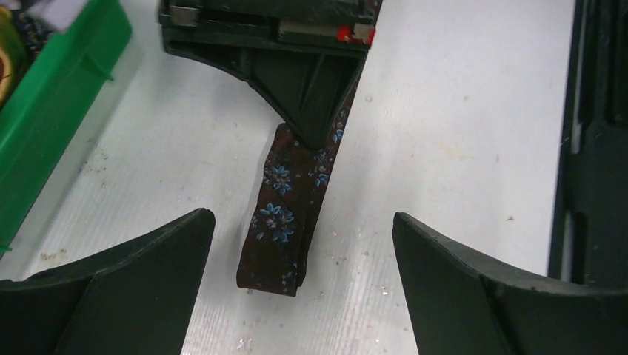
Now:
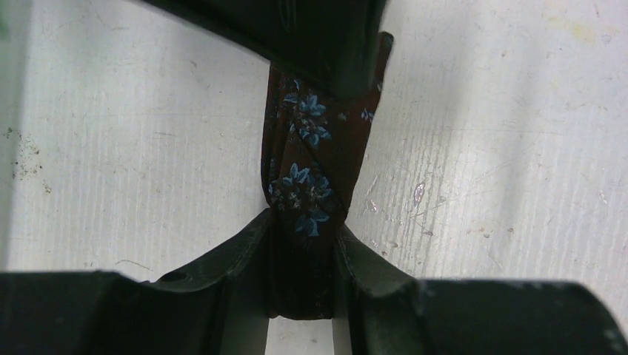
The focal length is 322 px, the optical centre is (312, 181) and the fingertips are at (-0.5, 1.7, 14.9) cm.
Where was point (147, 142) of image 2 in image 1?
[191, 166]
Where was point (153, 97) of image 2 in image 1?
[204, 138]
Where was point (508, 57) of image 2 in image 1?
[414, 158]
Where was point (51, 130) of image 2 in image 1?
[122, 145]
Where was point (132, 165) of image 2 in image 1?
[175, 178]
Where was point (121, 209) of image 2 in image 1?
[157, 208]
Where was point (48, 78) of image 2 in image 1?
[132, 113]
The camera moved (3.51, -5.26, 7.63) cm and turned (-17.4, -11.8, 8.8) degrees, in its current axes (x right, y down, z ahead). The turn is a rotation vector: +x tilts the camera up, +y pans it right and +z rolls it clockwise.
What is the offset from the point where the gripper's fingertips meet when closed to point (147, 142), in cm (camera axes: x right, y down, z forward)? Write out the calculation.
In image 1: (191, 166)
Lens distortion: small
Without the rotation = (191, 166) rotated by (17.4, 11.8, -8.8) degrees = (250, 81)
Disparity in x = 250 - 147 = 103 px
Pixels from centre = 250 - 312 = -62 px
Depth = (focal length * move right - pixels from centre * move ahead) / disparity = (322 * 3.51 - (-62) * 7.63) / 103 = (1130.22 - (-473.06)) / 103 = 1603.28 / 103 = 15.6 cm
Right of the camera = (x - centre x) * depth / focal length = (147 - 312) * 15.6 / 322 = -8.0 cm
Down from the camera = (y - centre y) * depth / focal length = (142 - 181) * 15.6 / 322 = -1.9 cm
From the fingertips = (right, down, depth) - fingertips = (-8.0, -1.9, 15.6) - (-0.5, 1.7, 14.9) = (-7.5, -3.6, 0.7) cm
Between the fingers? no
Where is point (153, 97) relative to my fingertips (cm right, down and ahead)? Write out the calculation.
In image 1: (204, 138)
Lens distortion: small
Without the rotation = (204, 138) rotated by (17.4, 11.8, -8.8) degrees = (255, 49)
Disparity in x = 255 - 153 = 102 px
Pixels from centre = 255 - 312 = -57 px
Depth = (focal length * move right - pixels from centre * move ahead) / disparity = (322 * 3.51 - (-57) * 7.63) / 102 = (1130.22 - (-434.91)) / 102 = 1565.13 / 102 = 15.3 cm
Right of the camera = (x - centre x) * depth / focal length = (153 - 312) * 15.3 / 322 = -7.6 cm
Down from the camera = (y - centre y) * depth / focal length = (97 - 181) * 15.3 / 322 = -4.0 cm
From the fingertips = (right, down, depth) - fingertips = (-7.6, -4.0, 15.3) - (-0.5, 1.7, 14.9) = (-7.1, -5.7, 0.4) cm
Between the fingers? no
